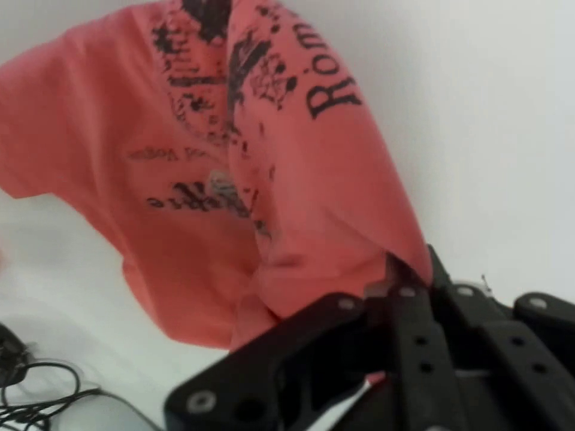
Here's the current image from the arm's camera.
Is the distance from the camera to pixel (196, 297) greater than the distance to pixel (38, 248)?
Nope

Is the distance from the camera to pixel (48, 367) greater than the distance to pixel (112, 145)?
Yep

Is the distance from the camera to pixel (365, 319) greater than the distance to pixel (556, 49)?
Nope

